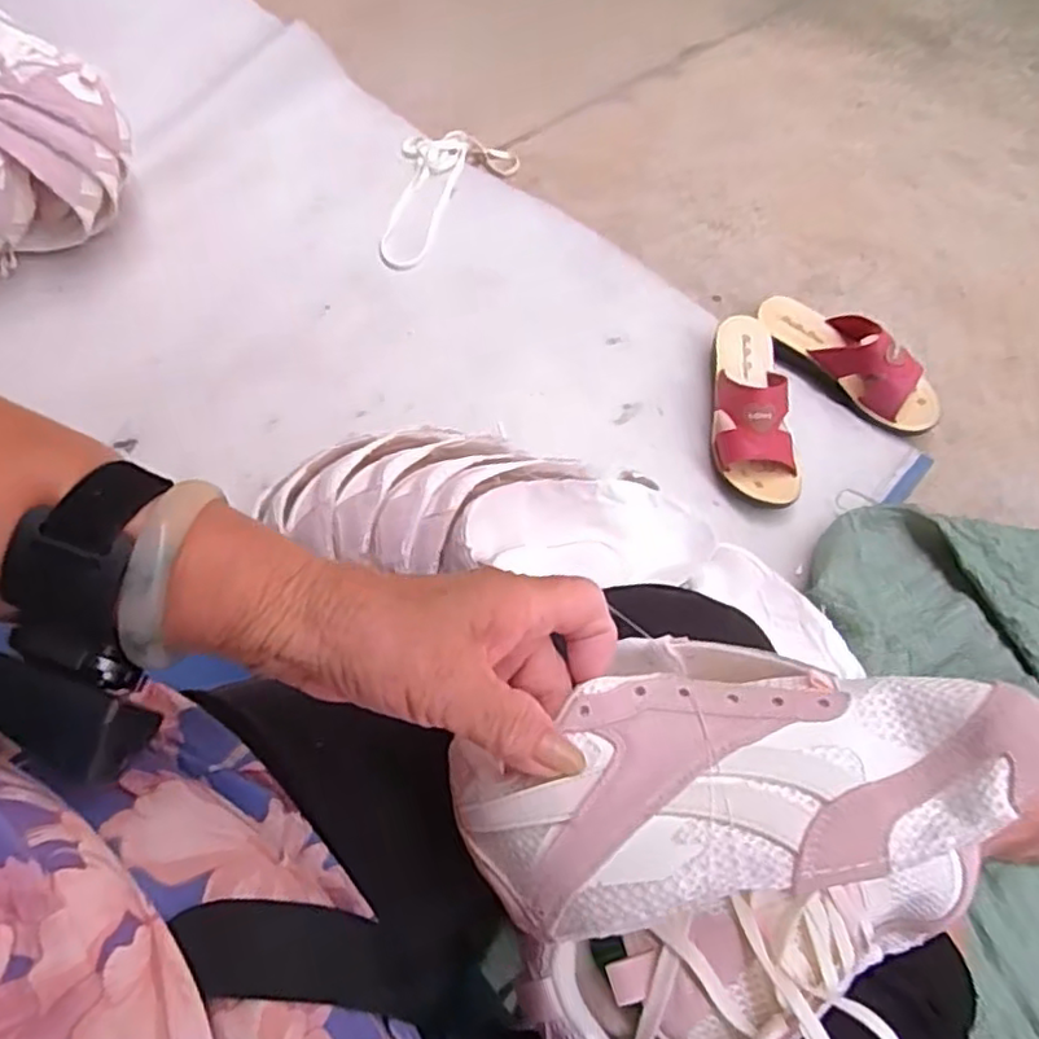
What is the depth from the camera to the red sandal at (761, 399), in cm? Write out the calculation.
Opposite edges: (738, 314), (763, 505)
Actual size parallel to the image plane: about 20.8 cm
Size in the image = sqrt((763 - 738)^2 + (505 - 314)^2) = 193 px
Focal length: about 770 px
Distance from the camera = focal length * actual size / size in the image = 770 * 20.8 / 193 = 83.0 cm
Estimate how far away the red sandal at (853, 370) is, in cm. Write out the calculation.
Opposite edges: (773, 296), (935, 425)
Actual size parallel to the image plane: about 23.5 cm
Size in the image = sqrt((935 - 773)^2 + (425 - 296)^2) = 207 px
Distance from the camera = focal length * actual size / size in the image = 770 * 23.5 / 207 = 87.4 cm
